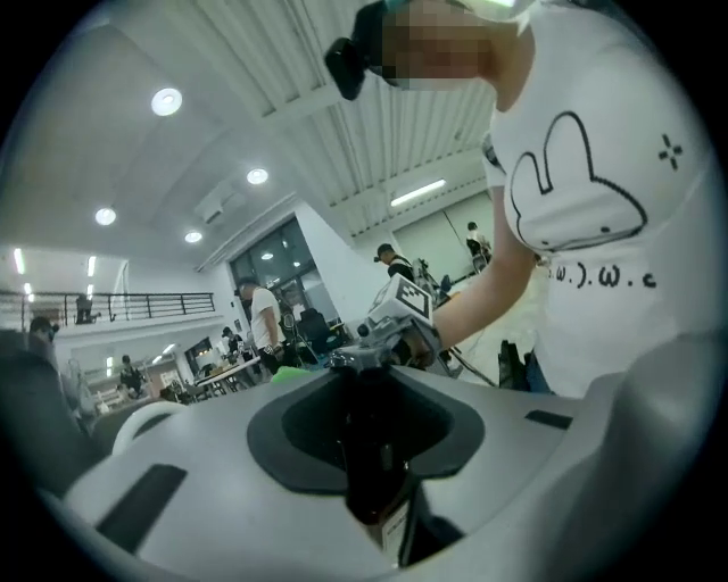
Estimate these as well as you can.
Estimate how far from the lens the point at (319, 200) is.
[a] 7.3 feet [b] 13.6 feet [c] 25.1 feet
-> [a] 7.3 feet
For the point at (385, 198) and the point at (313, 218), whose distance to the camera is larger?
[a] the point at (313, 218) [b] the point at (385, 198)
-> [a] the point at (313, 218)
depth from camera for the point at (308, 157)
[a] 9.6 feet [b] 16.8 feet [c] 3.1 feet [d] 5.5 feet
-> [d] 5.5 feet
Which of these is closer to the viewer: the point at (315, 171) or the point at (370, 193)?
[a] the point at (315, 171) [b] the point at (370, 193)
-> [a] the point at (315, 171)
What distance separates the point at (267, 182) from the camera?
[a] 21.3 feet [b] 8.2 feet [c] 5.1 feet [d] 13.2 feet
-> [d] 13.2 feet
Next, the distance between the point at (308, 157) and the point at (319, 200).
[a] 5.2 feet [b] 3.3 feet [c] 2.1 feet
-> [c] 2.1 feet
